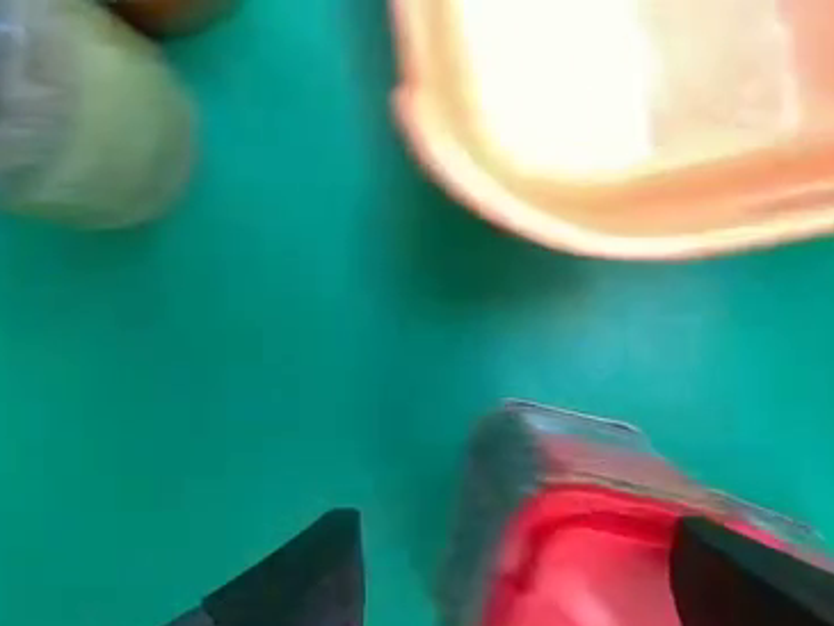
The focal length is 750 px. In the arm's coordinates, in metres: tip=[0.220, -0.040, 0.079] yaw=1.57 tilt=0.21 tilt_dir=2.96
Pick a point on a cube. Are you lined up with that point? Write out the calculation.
Cube: pixel (595, 618)
Spot straight below the gripper: (529, 542)
Error right in the image ≈ 0.010 m
Error up in the image ≈ -0.011 m
Image right, in the arm's axes = (cos(yaw), sin(yaw)) = (cos(1.57), sin(1.57)) = (0.001, 1.000)
Image up, in the arm's axes = (-sin(yaw), cos(yaw)) = (-1.000, 0.001)
Move = error right · image right + error up · image up = 0.010 · (0.001, 1.000) + (-0.011) · (-1.000, 0.001) = (0.011, 0.010) m
New position = tip + move = (0.220, -0.040) + (0.011, 0.010) = (0.231, -0.030) m
Distance to move = √(0.011² + 0.010²) = 0.015 m
Lined up (within 0.02 m)? 0.015 < 0.02, so yes
